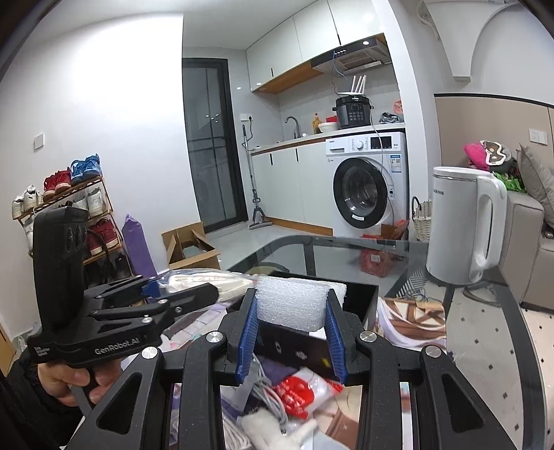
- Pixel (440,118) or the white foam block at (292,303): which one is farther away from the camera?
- pixel (440,118)
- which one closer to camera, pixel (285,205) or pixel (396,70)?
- pixel (396,70)
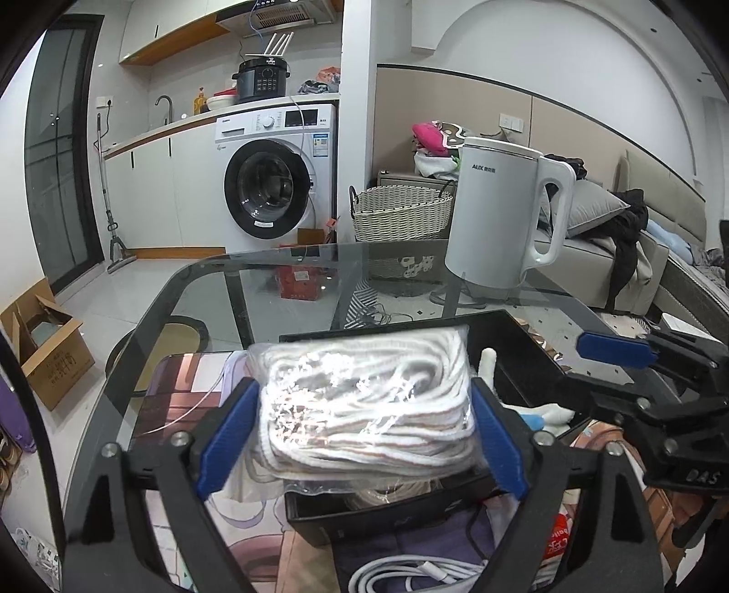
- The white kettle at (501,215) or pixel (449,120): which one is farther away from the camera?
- pixel (449,120)
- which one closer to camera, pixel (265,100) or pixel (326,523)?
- pixel (326,523)
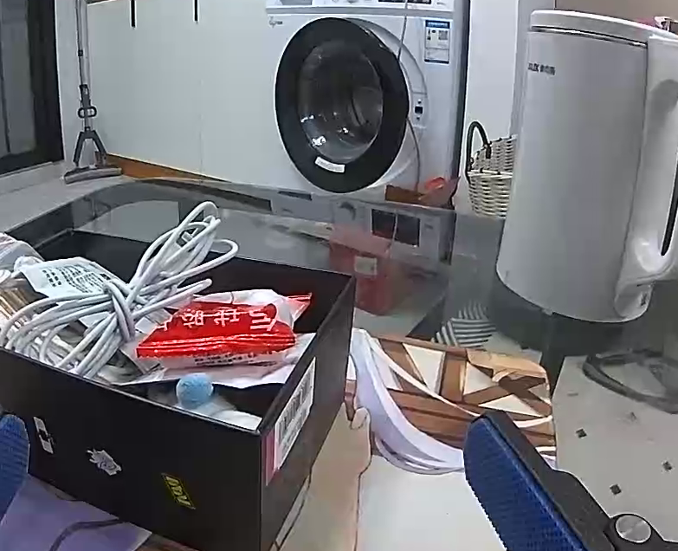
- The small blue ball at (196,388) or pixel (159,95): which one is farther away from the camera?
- pixel (159,95)
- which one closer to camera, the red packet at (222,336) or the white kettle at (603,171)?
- the red packet
